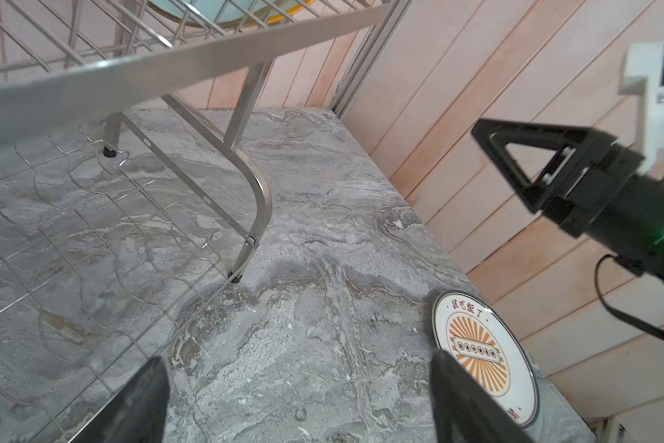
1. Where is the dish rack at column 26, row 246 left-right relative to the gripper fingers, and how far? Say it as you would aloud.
left twenty-seven centimetres
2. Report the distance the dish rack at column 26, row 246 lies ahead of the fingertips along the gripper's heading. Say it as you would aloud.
twenty-one centimetres
